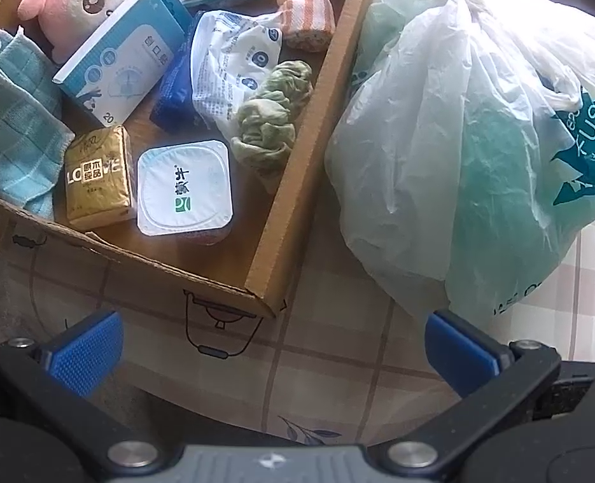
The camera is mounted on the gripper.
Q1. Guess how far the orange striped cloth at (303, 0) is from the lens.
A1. 14.5 inches

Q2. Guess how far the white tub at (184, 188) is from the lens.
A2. 12.2 inches

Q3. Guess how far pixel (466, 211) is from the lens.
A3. 9.7 inches

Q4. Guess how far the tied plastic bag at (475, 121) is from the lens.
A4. 9.2 inches

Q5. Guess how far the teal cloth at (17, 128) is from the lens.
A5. 12.7 inches

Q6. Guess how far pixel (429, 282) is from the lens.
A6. 12.4 inches

